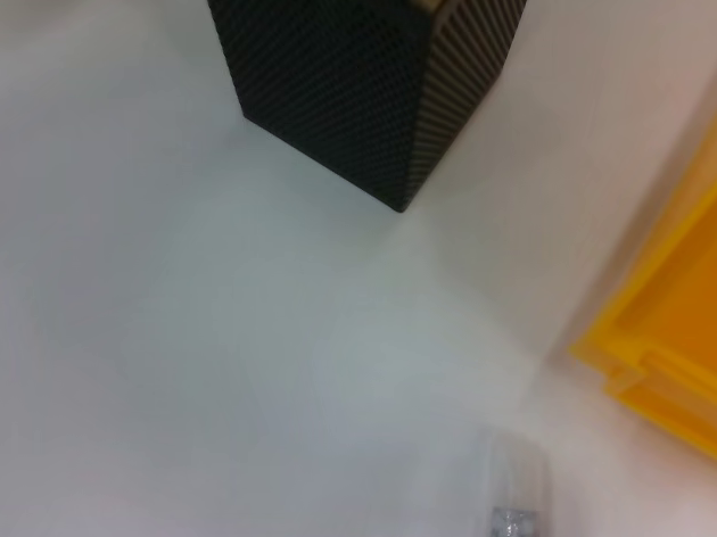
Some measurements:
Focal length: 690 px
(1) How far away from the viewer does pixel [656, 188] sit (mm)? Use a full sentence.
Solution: The distance from the camera to pixel [656, 188] is 252 mm.
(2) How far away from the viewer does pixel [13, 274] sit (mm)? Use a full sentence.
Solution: The distance from the camera to pixel [13, 274] is 239 mm.
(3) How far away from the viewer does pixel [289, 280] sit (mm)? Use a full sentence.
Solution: The distance from the camera to pixel [289, 280] is 239 mm.
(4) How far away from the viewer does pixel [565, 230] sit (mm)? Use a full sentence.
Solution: The distance from the camera to pixel [565, 230] is 246 mm.
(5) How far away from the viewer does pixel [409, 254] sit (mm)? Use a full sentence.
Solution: The distance from the camera to pixel [409, 254] is 243 mm.
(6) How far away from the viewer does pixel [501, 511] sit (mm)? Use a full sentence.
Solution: The distance from the camera to pixel [501, 511] is 216 mm.
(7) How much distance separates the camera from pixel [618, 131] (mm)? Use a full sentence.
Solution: The picture puts pixel [618, 131] at a depth of 259 mm.
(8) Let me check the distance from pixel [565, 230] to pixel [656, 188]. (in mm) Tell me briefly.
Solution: Straight-line distance, pixel [565, 230] to pixel [656, 188]: 38 mm.
